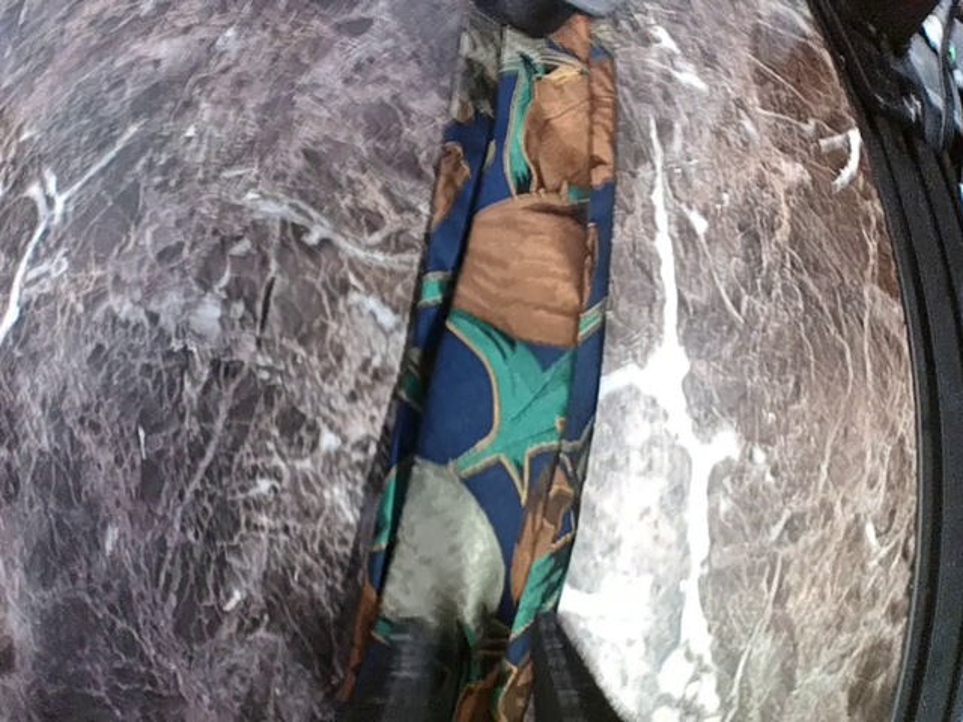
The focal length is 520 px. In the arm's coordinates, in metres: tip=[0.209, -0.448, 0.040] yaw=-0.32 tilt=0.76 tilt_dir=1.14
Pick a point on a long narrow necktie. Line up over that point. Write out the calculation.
Long narrow necktie: pixel (473, 540)
Where the gripper would land: (476, 628)
Error right in the image ≈ -0.001 m
Error up in the image ≈ 0.020 m
Image right, in the arm's axes = (cos(yaw), sin(yaw)) = (cos(-0.32), sin(-0.32)) = (0.949, -0.315)
Image up, in the arm's axes = (-sin(yaw), cos(yaw)) = (0.315, 0.949)
Move = error right × image right + error up × image up = -0.001 × (0.949, -0.315) + 0.020 × (0.315, 0.949) = (0.005, 0.019) m
New position = tip + move = (0.209, -0.448) + (0.005, 0.019) = (0.214, -0.429) m
Length of the move = √(0.005² + 0.019²) = 0.01965 m
Lined up already (within 0.02 m)? 0.01965 < 0.02, so yes
